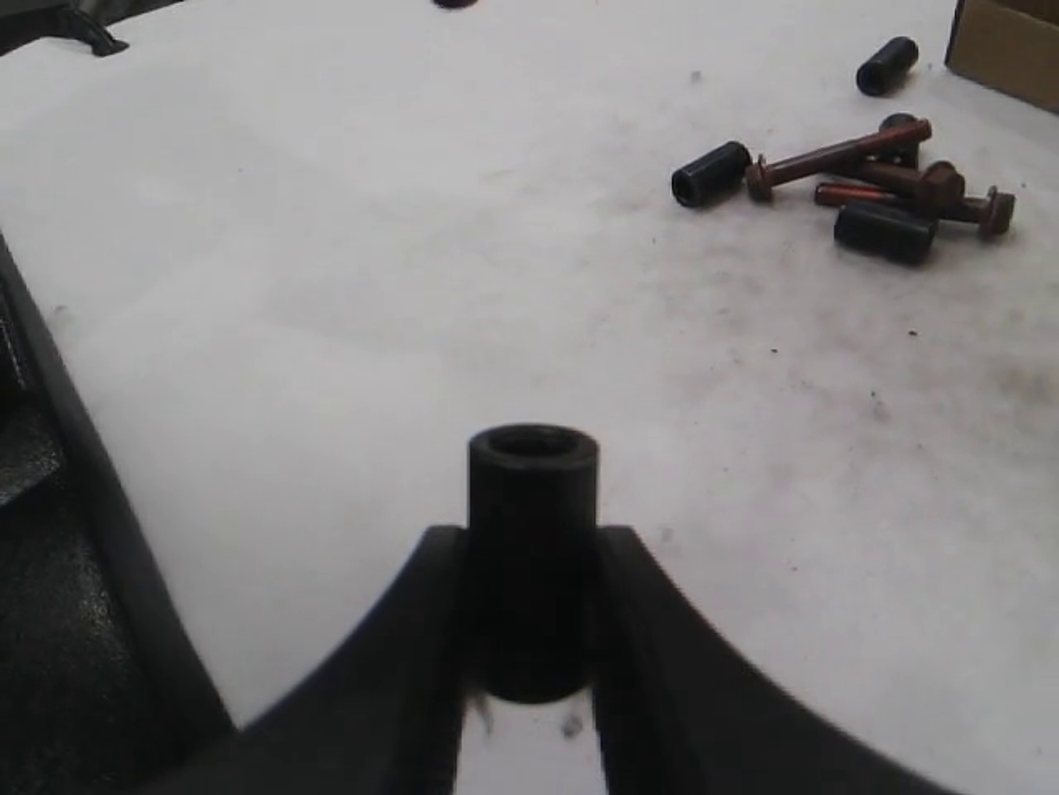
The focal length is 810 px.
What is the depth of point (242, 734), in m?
0.068
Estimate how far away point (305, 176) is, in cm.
42.5
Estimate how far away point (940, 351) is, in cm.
28.3
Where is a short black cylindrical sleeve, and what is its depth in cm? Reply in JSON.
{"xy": [533, 479], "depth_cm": 10.7}
